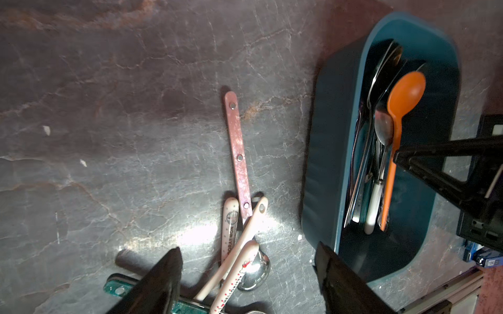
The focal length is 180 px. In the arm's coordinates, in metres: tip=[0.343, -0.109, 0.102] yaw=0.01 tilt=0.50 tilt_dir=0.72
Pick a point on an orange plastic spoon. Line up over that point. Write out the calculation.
Orange plastic spoon: at (405, 92)
Spot straight below the gripper: (215, 196)
Error right in the picture ≈ 0.208 m
Error up in the picture ≈ 0.100 m
Picture right, in the arm's axes = (cos(yaw), sin(yaw)) = (cos(0.01), sin(0.01)) = (1.000, 0.010)
Picture up, in the arm's axes = (-sin(yaw), cos(yaw)) = (-0.010, 1.000)
Move = error right × picture right + error up × picture up = 0.208 × (1.000, 0.010) + 0.100 × (-0.010, 1.000) = (0.207, 0.102) m
Target = tip + move = (0.343, -0.109) + (0.207, 0.102) = (0.550, -0.007) m
Length of the move = √(0.207² + 0.102²) = 0.231 m
Lined up to begin with (within 0.02 m)? 0.231 ≥ 0.02, so no
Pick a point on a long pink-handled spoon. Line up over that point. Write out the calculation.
Long pink-handled spoon: at (236, 146)
Spot straight below the gripper: (215, 196)
Error right in the picture ≈ 0.018 m
Error up in the picture ≈ 0.047 m
Picture right, in the arm's axes = (cos(yaw), sin(yaw)) = (cos(0.01), sin(0.01)) = (1.000, 0.010)
Picture up, in the arm's axes = (-sin(yaw), cos(yaw)) = (-0.010, 1.000)
Move = error right × picture right + error up × picture up = 0.018 × (1.000, 0.010) + 0.047 × (-0.010, 1.000) = (0.018, 0.047) m
Target = tip + move = (0.343, -0.109) + (0.018, 0.047) = (0.361, -0.062) m
Length of the move = √(0.018² + 0.047²) = 0.050 m
Lined up to begin with (within 0.02 m)? 0.050 ≥ 0.02, so no
